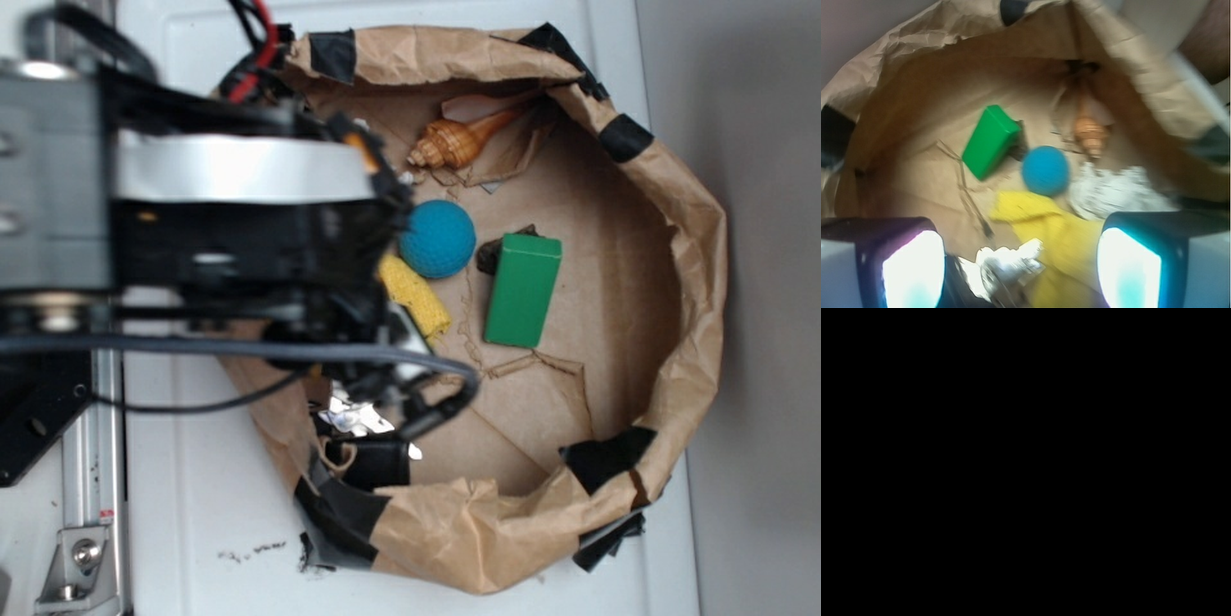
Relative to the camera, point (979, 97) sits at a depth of 8 in.
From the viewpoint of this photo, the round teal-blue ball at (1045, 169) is 7 in away.
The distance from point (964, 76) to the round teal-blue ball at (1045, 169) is 5 in.
